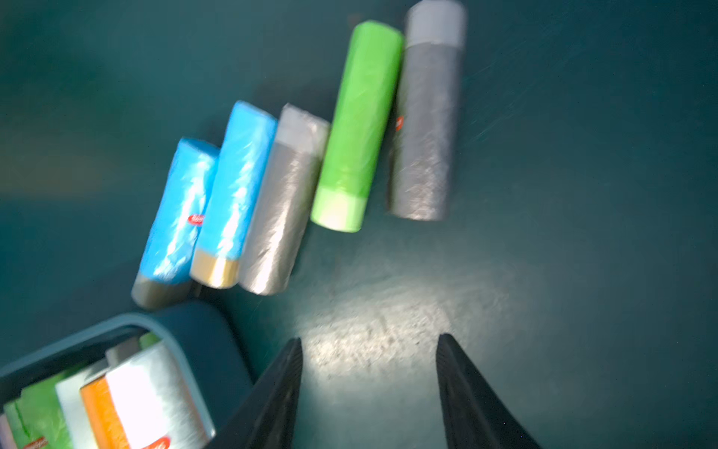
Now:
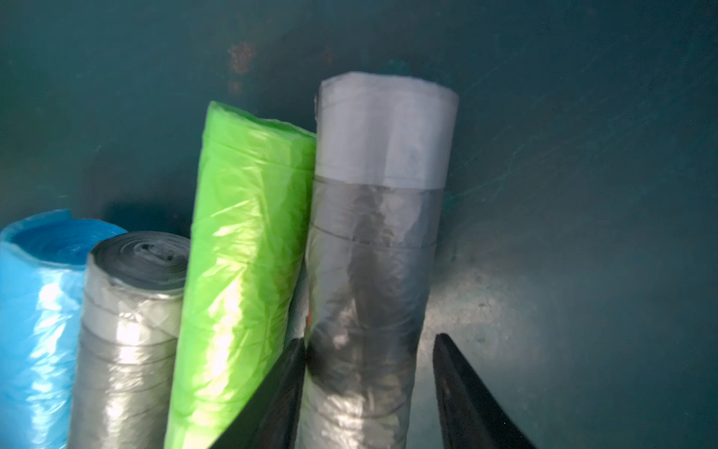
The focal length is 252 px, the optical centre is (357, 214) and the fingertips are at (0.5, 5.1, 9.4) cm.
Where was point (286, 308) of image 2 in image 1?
[388, 123]
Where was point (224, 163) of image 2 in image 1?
[369, 44]
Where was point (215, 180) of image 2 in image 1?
[363, 50]
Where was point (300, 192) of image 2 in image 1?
[399, 57]
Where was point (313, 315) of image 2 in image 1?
[404, 116]
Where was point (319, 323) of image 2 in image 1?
[407, 115]
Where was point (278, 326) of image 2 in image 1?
[382, 132]
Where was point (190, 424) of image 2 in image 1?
[336, 187]
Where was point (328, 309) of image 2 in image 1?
[412, 106]
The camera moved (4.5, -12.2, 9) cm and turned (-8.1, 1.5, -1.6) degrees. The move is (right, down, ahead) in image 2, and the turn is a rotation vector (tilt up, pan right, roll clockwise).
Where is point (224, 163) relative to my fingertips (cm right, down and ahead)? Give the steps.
Same point in image 1: (369, 44)
Lens distortion: small, but non-square pixels can throw off triangulation
Estimated depth ≈ 8.0 cm
Right of the camera = (x − centre x) × depth / focal length = (224 − 357) × 8.0 / 252 = -4.2 cm
Down from the camera = (y − centre y) × depth / focal length = (163 − 214) × 8.0 / 252 = -1.6 cm
From the fingertips = (right, down, depth) − fingertips = (-4.2, -1.6, 8.0) − (0.5, 5.1, 9.4) = (-4.7, -6.7, -1.4) cm
Between the fingers? no
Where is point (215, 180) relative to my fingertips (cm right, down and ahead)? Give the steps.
Same point in image 1: (363, 50)
Lens distortion: small, but non-square pixels can throw off triangulation
Estimated depth ≈ 8.2 cm
Right of the camera = (x − centre x) × depth / focal length = (215 − 357) × 8.2 / 252 = -4.6 cm
Down from the camera = (y − centre y) × depth / focal length = (180 − 214) × 8.2 / 252 = -1.1 cm
From the fingertips = (right, down, depth) − fingertips = (-4.6, -1.1, 8.2) − (0.5, 5.1, 9.4) = (-5.1, -6.2, -1.2) cm
Between the fingers? no
